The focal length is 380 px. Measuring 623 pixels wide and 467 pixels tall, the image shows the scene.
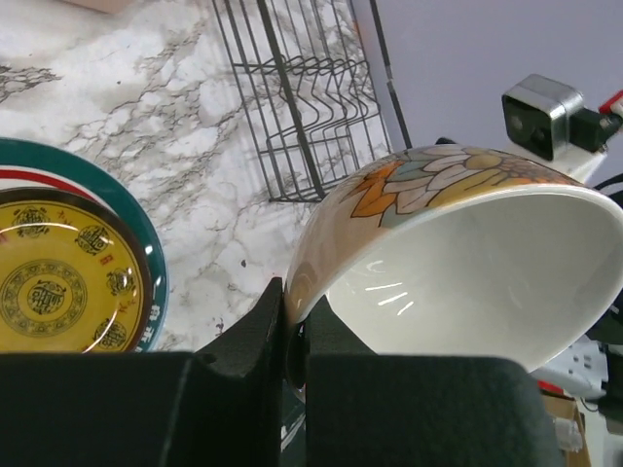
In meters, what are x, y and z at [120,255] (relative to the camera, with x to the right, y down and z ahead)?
(-0.161, 0.014, 0.315)

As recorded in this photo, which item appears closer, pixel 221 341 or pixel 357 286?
pixel 221 341

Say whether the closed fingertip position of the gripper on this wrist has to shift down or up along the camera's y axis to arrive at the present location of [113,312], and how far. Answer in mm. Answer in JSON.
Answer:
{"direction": "down", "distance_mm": 42}

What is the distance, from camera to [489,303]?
163 millimetres

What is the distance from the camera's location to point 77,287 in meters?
0.288

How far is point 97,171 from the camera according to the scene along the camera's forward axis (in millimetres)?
298

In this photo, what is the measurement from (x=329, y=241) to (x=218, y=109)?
0.405 m

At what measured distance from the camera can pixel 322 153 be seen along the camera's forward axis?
0.600m

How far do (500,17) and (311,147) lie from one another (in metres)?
0.373

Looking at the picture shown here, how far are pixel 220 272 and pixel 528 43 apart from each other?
58.8cm

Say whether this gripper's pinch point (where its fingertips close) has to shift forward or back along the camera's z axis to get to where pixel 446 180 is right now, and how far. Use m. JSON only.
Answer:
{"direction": "back", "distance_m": 0.050}

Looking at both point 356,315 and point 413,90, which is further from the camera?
point 413,90

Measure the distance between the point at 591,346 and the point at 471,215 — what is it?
1.425ft

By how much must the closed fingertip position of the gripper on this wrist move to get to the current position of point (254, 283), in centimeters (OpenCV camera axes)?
(-6.7, 3.7, 32.2)

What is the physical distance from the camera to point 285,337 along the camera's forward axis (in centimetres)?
8.9

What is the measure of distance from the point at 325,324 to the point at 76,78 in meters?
0.369

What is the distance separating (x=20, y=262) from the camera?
0.857ft

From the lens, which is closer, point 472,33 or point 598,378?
point 598,378

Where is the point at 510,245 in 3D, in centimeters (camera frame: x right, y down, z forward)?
(7.9, 0.3, 15.2)

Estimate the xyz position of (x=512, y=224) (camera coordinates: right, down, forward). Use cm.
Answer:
(7.6, -0.5, 14.6)

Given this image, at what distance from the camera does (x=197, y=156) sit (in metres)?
0.429

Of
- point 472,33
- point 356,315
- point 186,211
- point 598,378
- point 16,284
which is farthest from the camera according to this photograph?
point 472,33

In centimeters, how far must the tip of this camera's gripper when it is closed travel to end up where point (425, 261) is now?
5.8

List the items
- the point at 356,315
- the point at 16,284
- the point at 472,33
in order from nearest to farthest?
1. the point at 356,315
2. the point at 16,284
3. the point at 472,33

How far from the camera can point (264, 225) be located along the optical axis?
1.621 feet

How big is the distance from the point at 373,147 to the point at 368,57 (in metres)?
0.185

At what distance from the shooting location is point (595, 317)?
0.456 feet
